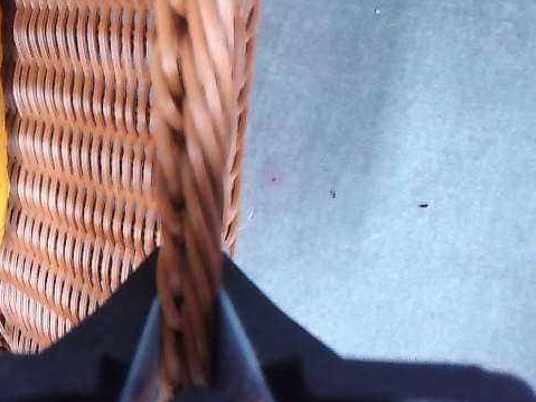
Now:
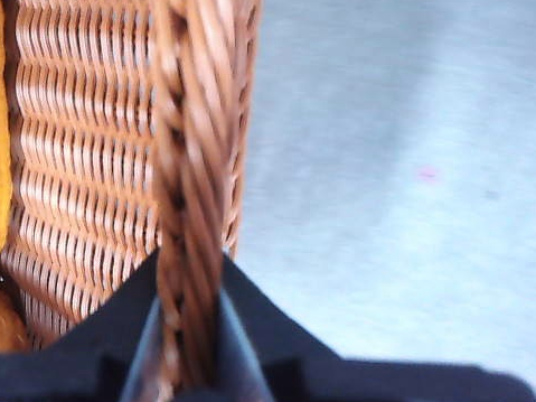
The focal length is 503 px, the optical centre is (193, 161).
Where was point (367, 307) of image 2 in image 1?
hidden
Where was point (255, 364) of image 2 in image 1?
on the gripper
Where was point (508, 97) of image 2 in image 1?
[337, 103]
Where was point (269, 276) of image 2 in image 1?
hidden
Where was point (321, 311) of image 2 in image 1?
hidden
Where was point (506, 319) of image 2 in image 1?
[358, 310]
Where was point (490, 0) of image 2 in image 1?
[311, 14]
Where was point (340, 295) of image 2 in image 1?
hidden
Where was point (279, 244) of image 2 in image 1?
hidden
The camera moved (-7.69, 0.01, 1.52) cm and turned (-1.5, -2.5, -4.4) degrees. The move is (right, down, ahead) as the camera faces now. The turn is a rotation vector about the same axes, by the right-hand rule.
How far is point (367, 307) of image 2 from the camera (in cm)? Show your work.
Same point in image 1: hidden, so can't triangulate
Estimated depth ≈ 32.0 cm
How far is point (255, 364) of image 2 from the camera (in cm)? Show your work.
Same point in image 1: it moves with the camera, so can't triangulate
Estimated depth ≈ 6.7 cm
